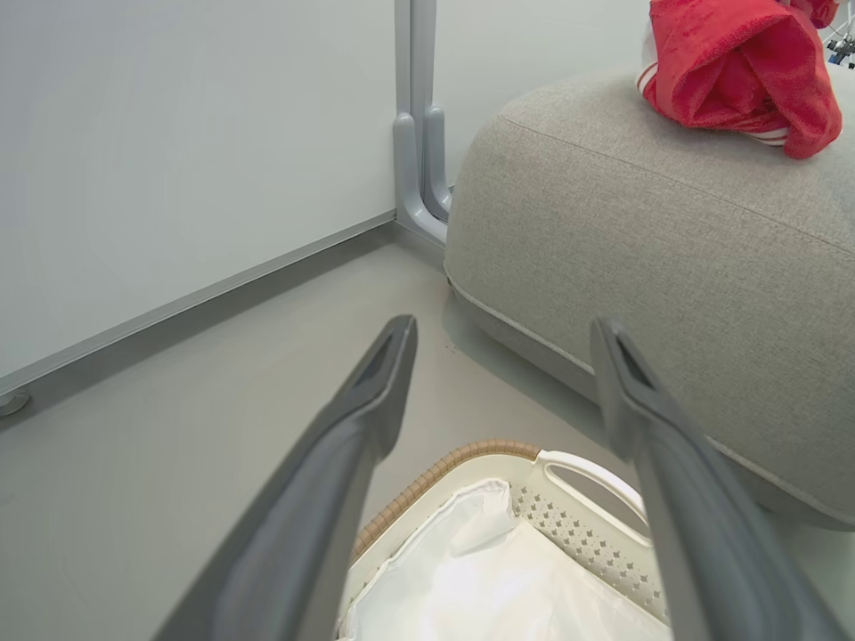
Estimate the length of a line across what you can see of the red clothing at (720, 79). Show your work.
Actual span ~ 15.2 cm
Edges: (639, 79), (829, 79)
Span in the image = 829 - 639 = 190 px
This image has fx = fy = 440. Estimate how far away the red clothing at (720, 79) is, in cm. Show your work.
Depth = focal length * actual span / span in the image = 440 * 15.2 / 190 = 35.2 cm
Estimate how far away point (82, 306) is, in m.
0.420
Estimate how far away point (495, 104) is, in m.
0.778
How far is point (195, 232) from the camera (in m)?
0.476
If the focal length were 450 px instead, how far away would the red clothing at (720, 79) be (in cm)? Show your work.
Depth = focal length * actual span / span in the image = 450 * 15.2 / 190 = 36.0 cm
